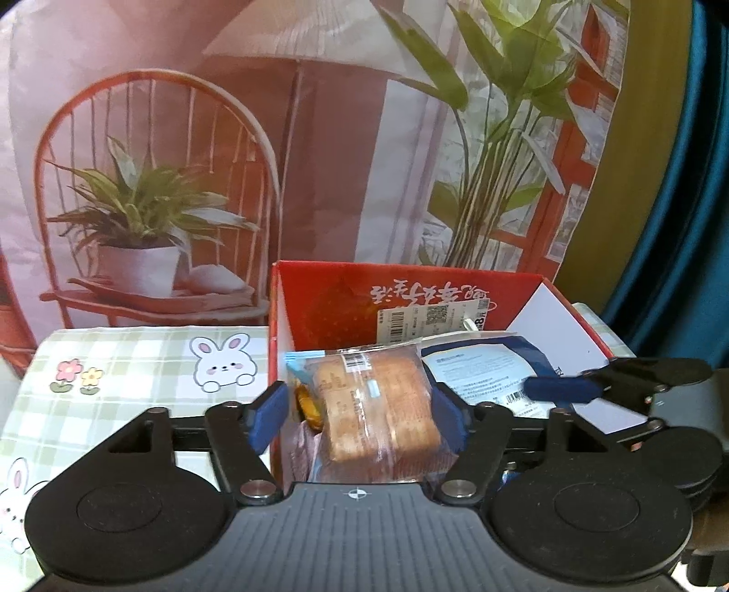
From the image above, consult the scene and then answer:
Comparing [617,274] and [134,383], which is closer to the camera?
[134,383]

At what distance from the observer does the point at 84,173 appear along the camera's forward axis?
32.6cm

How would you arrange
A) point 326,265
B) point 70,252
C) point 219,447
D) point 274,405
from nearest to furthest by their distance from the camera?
point 219,447 < point 274,405 < point 326,265 < point 70,252

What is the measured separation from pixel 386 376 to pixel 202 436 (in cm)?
16.0

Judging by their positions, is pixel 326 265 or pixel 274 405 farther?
pixel 326 265

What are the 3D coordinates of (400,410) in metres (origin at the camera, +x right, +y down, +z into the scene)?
(0.028, 0.068, 0.212)

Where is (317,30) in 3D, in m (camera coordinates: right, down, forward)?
(-0.046, -0.312, 0.289)

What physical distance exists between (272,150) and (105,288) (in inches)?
13.84

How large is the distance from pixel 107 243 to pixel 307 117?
34.0cm

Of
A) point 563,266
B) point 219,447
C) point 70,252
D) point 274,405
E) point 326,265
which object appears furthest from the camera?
point 563,266

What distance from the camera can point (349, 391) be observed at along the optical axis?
219 mm

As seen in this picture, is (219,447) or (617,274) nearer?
(219,447)

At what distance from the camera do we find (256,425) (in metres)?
0.093

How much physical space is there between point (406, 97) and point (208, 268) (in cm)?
35.5

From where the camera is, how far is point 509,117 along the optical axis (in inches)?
14.97

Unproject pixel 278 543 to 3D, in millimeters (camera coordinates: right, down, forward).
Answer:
(-14, 40, 46)

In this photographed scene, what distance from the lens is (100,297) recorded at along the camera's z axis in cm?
44.6

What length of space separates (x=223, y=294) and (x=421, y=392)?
369 millimetres

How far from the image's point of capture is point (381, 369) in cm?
23.5

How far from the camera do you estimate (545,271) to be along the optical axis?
0.553m

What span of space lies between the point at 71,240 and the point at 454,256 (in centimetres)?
60.8

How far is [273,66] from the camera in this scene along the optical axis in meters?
0.309

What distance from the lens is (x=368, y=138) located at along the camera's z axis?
0.385 meters
